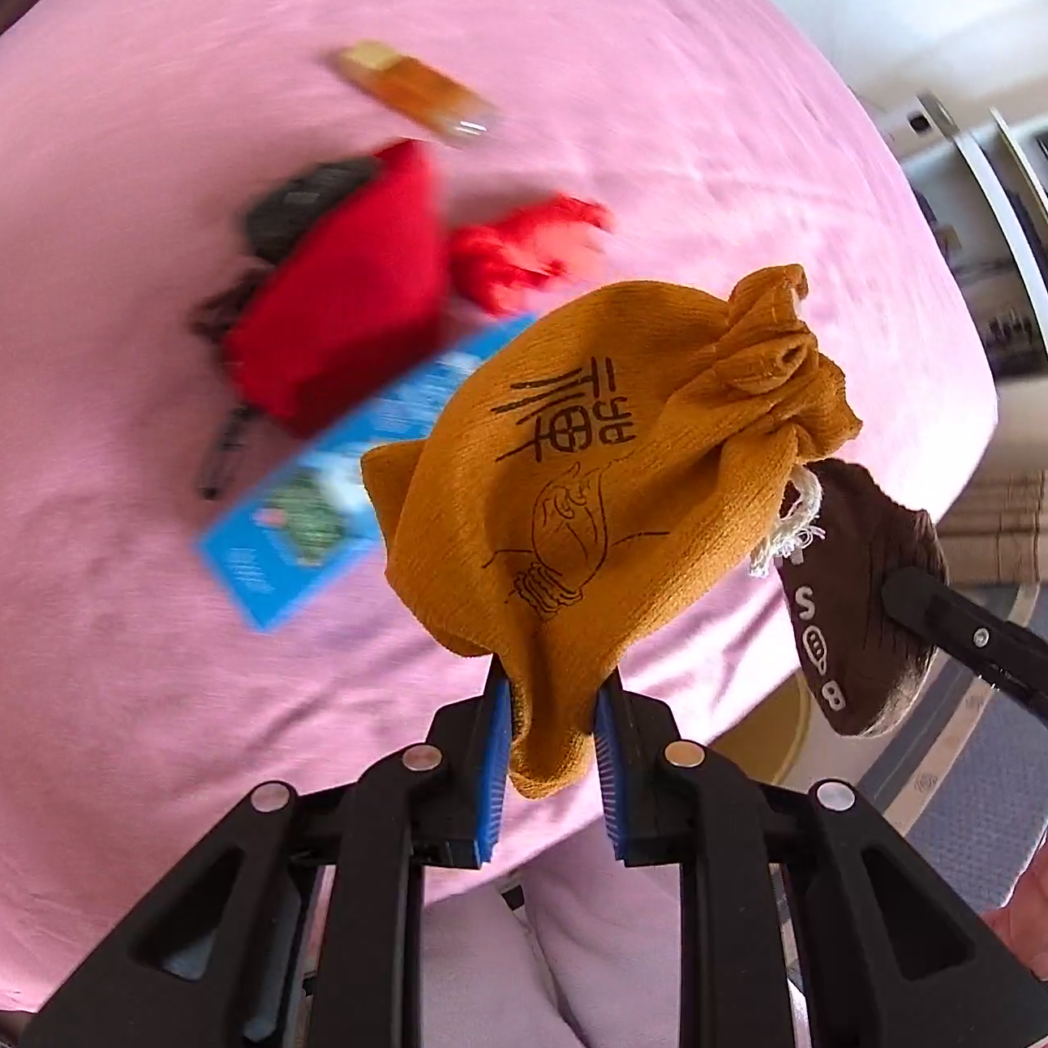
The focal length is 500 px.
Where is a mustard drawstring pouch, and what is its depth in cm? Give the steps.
Location: (614, 492)
Edges: (514, 342), (707, 591)
Size in pixels = sqrt((707 - 514)^2 + (591 - 342)^2) = 315 px
True size ≈ 6.6 cm
Depth = focal length * true size / size in pixels = 500 * 6.6 / 315 = 10.5 cm
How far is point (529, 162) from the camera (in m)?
0.246
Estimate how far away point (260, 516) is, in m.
0.165
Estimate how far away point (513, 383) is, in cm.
10.0
